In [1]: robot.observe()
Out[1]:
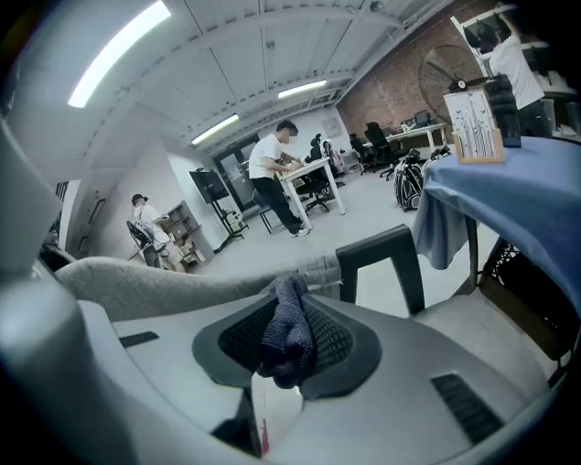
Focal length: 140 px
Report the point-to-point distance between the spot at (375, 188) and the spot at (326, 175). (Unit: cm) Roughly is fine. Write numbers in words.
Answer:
Ninety-three centimetres
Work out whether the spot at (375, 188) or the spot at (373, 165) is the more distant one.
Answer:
The spot at (373, 165)
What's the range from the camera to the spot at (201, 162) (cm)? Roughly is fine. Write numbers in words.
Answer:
Three hundred thirty-seven centimetres
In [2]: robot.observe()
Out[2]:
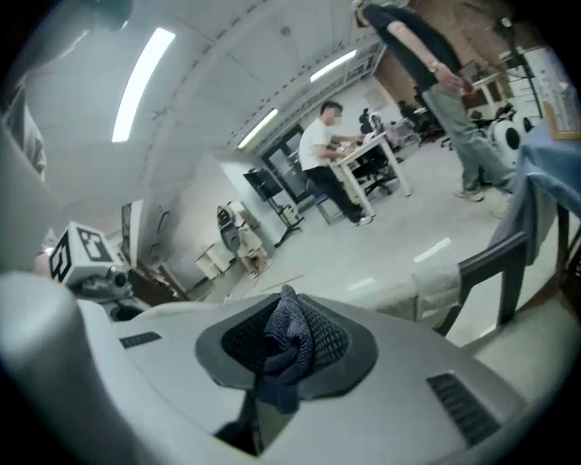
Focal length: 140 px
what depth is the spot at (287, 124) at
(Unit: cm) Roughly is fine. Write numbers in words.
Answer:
Three hundred sixty-three centimetres
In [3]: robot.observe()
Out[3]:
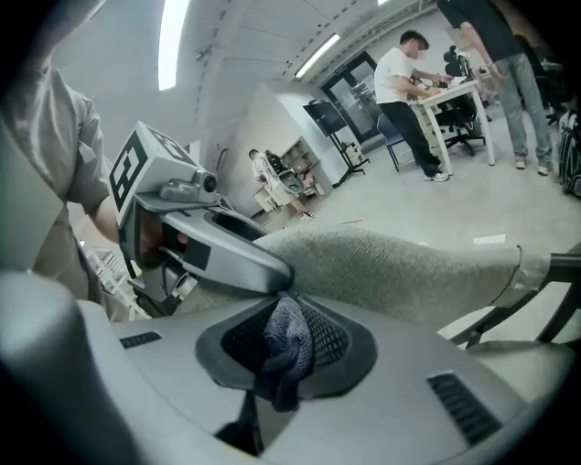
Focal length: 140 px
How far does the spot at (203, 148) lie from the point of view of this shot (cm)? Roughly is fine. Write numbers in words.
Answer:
Two hundred eighty centimetres
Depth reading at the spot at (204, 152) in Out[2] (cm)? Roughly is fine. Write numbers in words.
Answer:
Two hundred sixty-six centimetres
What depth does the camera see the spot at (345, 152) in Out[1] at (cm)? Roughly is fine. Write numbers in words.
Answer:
Four hundred twenty-one centimetres
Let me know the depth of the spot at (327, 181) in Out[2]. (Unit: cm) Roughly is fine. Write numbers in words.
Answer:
One hundred forty-three centimetres
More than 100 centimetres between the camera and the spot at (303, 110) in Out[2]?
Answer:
Yes
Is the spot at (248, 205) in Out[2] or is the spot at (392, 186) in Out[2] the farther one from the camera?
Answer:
The spot at (248, 205) in Out[2]
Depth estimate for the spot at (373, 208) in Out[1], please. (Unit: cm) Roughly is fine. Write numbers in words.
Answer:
One hundred fifty-two centimetres
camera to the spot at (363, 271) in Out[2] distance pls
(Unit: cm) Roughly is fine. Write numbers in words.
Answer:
Ninety-six centimetres
